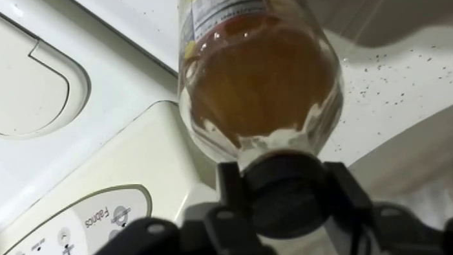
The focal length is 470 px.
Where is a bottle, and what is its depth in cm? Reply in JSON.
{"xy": [260, 71], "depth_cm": 18.5}
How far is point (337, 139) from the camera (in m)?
0.402
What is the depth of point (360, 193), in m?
0.141
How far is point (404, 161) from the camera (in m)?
0.634
